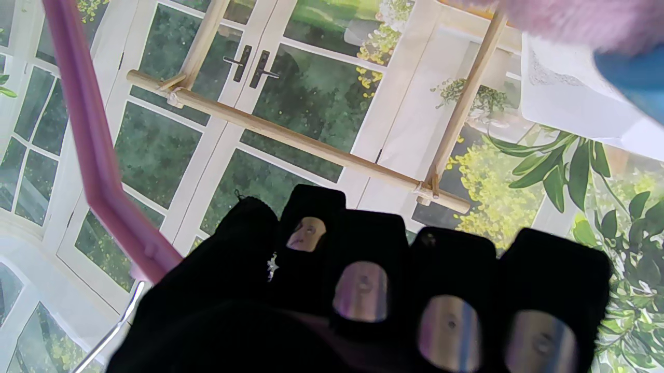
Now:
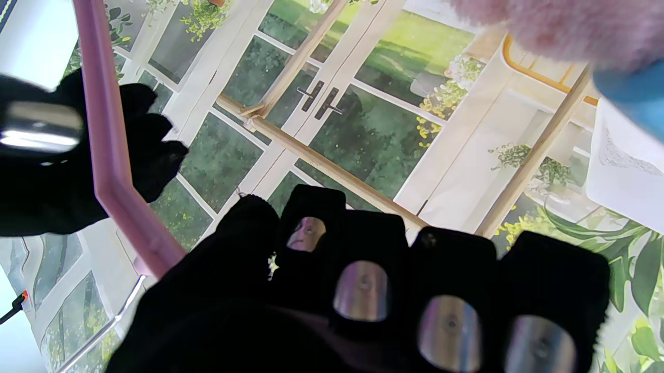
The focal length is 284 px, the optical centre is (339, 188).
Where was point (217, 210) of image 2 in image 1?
[166, 206]
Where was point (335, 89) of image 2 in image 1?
[265, 52]
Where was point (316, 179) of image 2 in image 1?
[267, 151]
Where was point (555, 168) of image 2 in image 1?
[493, 95]
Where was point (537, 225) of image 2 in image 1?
[484, 152]
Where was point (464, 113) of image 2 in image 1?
[401, 56]
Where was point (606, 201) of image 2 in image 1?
[540, 119]
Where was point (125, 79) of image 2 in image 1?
[12, 81]
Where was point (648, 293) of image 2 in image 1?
[582, 192]
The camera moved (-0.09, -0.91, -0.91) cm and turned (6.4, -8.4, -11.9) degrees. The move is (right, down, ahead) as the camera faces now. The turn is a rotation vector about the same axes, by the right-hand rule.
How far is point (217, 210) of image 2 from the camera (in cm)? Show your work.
In image 1: (166, 206)
Lens distortion: small
Without the rotation = (166, 206) rotated by (-6.4, 8.4, 11.9) degrees = (215, 206)
Disparity in y = 206 − 210 = -4 px, too small to triangulate
Estimated depth ≈ 60.6 cm
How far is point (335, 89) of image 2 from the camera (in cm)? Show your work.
In image 1: (265, 52)
Lens distortion: small
Without the rotation = (265, 52) rotated by (-6.4, 8.4, 11.9) degrees = (335, 84)
Disparity in y = 84 − 89 = -5 px, too small to triangulate
Estimated depth ≈ 58.0 cm
